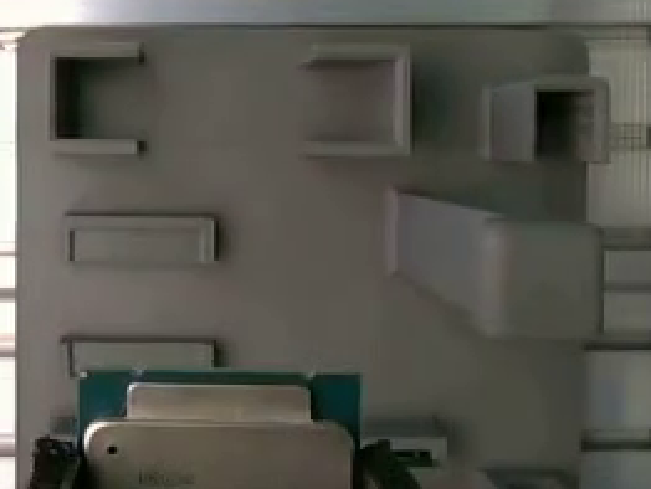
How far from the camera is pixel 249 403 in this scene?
15.9 cm

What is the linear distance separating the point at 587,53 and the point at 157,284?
186 millimetres

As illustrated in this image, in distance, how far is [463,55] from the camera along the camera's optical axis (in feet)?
1.254

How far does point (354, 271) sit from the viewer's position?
384 millimetres

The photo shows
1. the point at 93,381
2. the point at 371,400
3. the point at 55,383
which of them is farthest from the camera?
the point at 371,400

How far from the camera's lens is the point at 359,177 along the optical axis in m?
0.380

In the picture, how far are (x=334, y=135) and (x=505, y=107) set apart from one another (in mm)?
62

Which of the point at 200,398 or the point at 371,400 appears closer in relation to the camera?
the point at 200,398

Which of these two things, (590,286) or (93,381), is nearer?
(93,381)

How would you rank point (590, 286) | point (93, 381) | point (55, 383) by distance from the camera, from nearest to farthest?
point (93, 381) < point (590, 286) < point (55, 383)

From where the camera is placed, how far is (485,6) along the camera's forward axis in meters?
0.386

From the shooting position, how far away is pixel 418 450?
1.223ft

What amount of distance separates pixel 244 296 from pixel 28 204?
89 mm

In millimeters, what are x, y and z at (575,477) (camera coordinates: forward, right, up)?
(407, 94, -89)

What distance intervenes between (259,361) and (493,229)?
15.7cm

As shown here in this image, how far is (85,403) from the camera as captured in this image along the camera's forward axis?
155 mm

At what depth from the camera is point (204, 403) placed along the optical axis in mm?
157

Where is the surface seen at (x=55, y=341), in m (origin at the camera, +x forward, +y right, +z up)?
(0.367, -0.102, -0.037)

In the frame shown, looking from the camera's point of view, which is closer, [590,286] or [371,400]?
[590,286]

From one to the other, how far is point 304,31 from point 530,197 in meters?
0.107

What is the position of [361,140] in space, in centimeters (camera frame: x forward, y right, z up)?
(37.7, 1.3, 4.0)

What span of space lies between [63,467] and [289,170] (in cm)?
23.8

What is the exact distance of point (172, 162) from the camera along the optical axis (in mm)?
368
